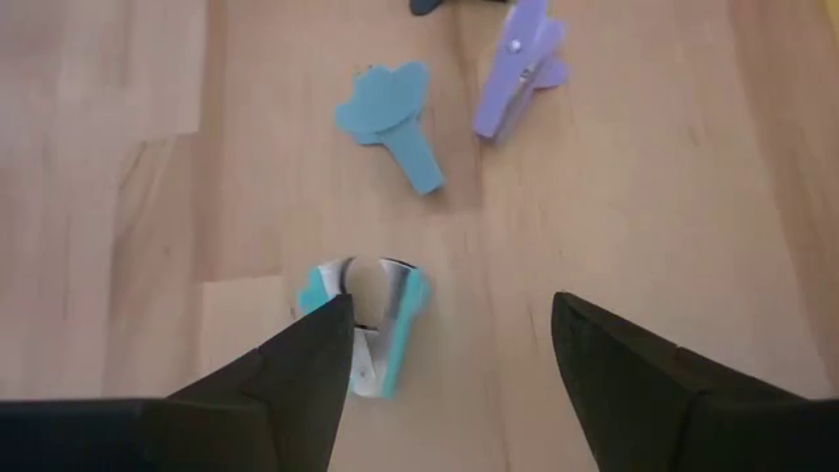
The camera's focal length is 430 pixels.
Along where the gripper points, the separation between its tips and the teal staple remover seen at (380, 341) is 44 millimeters.
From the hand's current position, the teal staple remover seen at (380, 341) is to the left.
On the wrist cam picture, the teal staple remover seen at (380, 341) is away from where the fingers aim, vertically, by 39 millimeters down.
